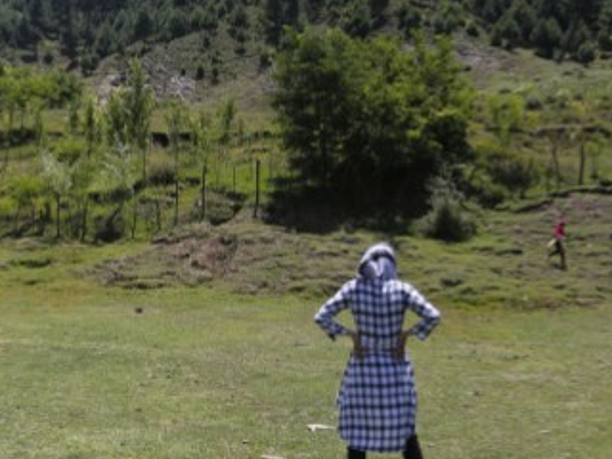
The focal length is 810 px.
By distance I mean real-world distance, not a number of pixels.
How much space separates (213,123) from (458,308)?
28512 millimetres

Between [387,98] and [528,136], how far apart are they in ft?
51.2

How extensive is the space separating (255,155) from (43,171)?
50.6 feet

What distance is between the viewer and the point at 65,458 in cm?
1017

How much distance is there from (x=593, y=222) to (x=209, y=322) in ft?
79.5

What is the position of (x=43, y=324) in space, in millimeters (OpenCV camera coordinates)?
(-8519, 3081, 25601)

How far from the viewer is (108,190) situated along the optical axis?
4875 cm

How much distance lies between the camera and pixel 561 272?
37.8 meters

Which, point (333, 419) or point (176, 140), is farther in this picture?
point (176, 140)

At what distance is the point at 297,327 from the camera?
27141 millimetres

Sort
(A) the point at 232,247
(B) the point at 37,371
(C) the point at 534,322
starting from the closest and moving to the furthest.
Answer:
1. (B) the point at 37,371
2. (C) the point at 534,322
3. (A) the point at 232,247

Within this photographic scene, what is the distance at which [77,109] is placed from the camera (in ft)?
201

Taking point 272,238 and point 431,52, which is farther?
point 431,52

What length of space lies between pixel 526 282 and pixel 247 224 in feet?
50.9

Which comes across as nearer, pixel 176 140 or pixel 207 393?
pixel 207 393

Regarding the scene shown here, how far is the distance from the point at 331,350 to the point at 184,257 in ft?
61.6

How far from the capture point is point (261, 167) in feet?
183

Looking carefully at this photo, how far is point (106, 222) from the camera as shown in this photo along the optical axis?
46.8 metres

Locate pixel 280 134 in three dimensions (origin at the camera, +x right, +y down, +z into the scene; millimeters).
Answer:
(-1765, -6126, 52316)

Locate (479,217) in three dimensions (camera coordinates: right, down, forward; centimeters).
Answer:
(927, -77, 4644)

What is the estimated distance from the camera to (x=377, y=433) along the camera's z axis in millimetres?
8610

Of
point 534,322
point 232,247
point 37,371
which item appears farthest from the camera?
point 232,247

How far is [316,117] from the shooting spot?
1970 inches
